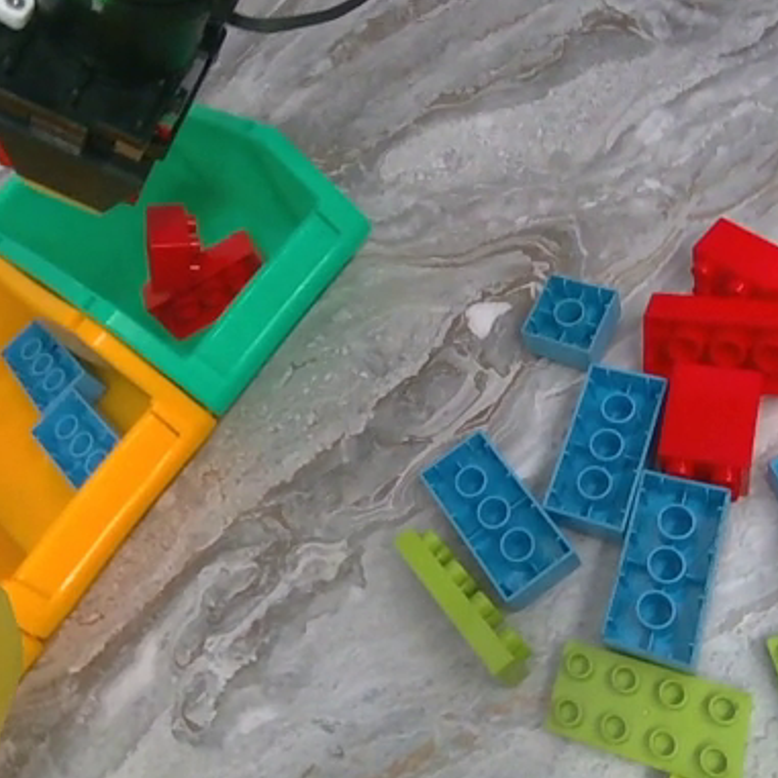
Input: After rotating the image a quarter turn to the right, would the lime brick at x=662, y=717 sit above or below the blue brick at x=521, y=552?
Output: below
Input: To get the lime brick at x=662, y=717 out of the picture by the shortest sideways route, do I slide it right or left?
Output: right
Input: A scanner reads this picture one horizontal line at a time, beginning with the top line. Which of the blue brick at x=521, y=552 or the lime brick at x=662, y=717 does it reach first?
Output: the blue brick
